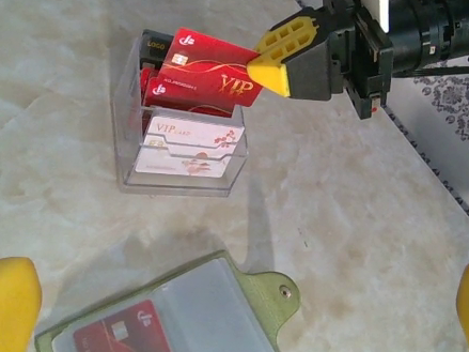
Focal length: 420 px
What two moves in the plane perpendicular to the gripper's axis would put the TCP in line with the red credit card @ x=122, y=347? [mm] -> Left by 80 millimetres, then down by 171 millimetres
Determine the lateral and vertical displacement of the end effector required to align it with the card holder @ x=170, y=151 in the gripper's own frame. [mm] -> Left by 66 millimetres, then down by 102 millimetres
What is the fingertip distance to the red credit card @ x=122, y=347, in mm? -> 218 millimetres
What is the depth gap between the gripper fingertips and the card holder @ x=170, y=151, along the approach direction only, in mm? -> 242 millimetres
